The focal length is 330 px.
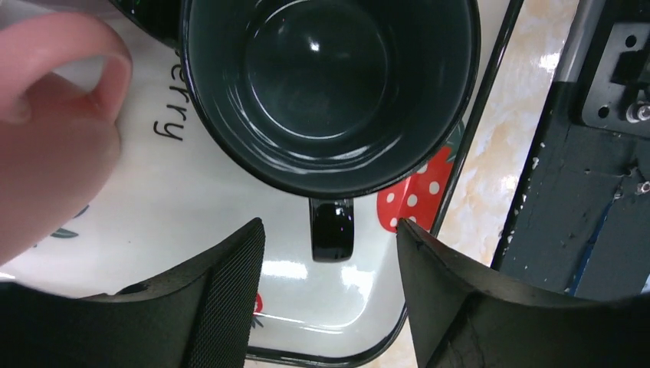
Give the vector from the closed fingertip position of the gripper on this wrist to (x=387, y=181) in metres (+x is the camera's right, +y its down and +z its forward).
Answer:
(0.019, -0.020, -0.039)

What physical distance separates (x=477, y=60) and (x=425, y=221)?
11.7 cm

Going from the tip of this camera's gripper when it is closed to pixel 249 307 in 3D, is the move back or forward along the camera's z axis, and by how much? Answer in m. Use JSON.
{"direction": "back", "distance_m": 0.030}

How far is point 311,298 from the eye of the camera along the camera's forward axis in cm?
22.0

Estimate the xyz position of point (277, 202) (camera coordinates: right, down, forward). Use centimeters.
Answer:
(-3.2, 1.1, 19.9)

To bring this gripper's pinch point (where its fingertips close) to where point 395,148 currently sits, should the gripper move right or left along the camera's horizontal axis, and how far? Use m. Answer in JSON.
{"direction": "right", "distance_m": 0.023}

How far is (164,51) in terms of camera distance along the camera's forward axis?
17.1 cm

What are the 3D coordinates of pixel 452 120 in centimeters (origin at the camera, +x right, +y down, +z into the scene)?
(4.0, -2.1, 10.8)

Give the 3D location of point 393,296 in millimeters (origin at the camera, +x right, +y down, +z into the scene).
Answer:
(42, 76, 223)

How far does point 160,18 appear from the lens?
0.104 meters

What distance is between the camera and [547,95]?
20.2 cm

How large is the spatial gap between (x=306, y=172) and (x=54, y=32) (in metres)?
0.081

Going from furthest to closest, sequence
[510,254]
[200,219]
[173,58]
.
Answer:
[510,254]
[200,219]
[173,58]

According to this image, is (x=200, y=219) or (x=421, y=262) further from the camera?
(x=200, y=219)

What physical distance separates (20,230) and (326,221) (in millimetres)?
107

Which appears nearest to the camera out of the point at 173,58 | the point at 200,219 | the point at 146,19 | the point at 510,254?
the point at 146,19

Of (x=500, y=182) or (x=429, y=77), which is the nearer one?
(x=429, y=77)

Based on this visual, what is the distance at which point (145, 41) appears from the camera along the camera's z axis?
0.554 ft

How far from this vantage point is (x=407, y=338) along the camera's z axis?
23.9cm

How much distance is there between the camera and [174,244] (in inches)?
7.87

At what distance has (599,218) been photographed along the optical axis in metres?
0.225

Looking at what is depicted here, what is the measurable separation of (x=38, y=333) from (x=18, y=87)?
0.087 meters

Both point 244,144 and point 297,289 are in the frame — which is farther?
point 297,289

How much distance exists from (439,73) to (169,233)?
172mm

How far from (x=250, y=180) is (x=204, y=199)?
0.030 metres

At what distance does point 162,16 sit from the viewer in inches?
4.09

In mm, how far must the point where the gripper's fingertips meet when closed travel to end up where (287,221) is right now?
60
